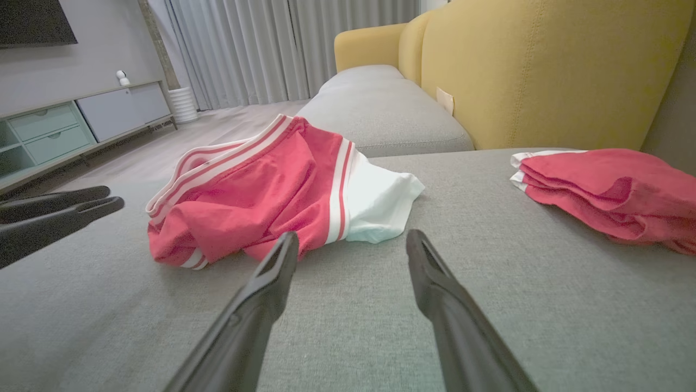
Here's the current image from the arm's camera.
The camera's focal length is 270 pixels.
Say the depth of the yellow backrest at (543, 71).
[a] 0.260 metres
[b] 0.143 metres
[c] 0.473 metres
[c] 0.473 metres
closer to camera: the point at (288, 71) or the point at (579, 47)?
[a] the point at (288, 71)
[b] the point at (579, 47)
[b] the point at (579, 47)
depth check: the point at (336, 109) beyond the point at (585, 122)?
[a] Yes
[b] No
[a] Yes
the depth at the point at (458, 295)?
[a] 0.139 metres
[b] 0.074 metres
[b] 0.074 metres
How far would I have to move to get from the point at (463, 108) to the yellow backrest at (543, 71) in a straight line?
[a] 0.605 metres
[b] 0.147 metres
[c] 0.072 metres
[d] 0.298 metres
[d] 0.298 metres
